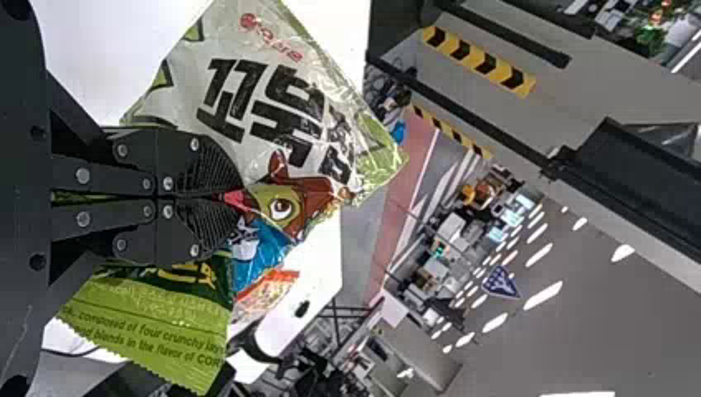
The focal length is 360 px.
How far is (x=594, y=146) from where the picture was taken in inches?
56.99

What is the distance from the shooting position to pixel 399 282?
833.6cm

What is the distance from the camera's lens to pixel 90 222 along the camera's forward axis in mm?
132

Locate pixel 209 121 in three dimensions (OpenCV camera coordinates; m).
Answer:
(-0.088, -0.047, 0.223)

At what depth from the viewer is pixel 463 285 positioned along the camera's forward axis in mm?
9587

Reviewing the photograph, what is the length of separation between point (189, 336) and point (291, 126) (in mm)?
133

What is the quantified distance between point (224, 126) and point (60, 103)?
0.092 meters

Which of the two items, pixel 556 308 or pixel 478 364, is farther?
pixel 478 364

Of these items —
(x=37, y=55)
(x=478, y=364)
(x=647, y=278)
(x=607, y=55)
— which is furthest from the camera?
(x=478, y=364)

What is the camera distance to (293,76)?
0.781 ft

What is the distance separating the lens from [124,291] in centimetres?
20.2

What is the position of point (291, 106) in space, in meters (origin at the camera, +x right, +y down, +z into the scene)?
(-0.037, -0.056, 0.224)

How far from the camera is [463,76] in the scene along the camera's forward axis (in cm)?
246.0

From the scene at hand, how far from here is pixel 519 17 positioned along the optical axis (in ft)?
7.637

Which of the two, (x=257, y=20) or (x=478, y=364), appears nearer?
(x=257, y=20)

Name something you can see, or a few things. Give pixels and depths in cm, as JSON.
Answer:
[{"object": "green bag", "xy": [276, 95], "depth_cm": 22.4}]

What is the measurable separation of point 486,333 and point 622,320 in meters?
3.644

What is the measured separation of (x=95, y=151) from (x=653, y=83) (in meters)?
2.734
